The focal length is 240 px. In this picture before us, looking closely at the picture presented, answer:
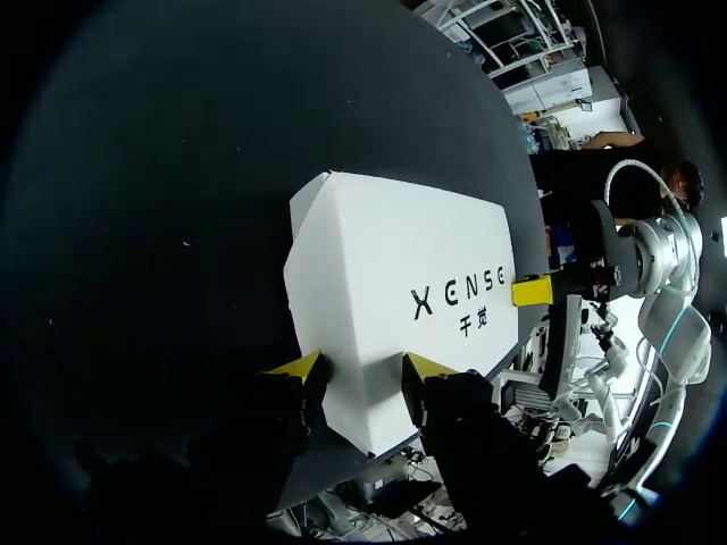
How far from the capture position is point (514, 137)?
44.8 centimetres

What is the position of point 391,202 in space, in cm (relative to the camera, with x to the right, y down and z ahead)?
(1.2, -3.0, 11.0)

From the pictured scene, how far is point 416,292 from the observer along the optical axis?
11.8cm

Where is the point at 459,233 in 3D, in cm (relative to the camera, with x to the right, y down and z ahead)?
(6.1, -2.2, 14.6)

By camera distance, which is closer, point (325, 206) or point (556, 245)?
point (325, 206)

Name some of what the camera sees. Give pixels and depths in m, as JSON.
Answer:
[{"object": "box", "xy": [399, 284], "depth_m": 0.111}]

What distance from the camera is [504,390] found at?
1.341 m

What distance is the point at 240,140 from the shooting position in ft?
0.352

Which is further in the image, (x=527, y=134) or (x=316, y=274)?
(x=527, y=134)

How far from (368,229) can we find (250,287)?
0.064m

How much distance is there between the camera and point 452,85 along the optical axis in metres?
0.274

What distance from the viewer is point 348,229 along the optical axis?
94mm

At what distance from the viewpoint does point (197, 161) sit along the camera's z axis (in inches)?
3.67

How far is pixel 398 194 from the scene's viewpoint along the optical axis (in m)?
0.114

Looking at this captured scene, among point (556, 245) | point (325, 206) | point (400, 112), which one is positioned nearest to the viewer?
point (325, 206)

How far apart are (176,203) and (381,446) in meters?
0.162

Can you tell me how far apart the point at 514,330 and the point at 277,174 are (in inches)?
10.25

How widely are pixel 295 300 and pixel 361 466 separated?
143 mm
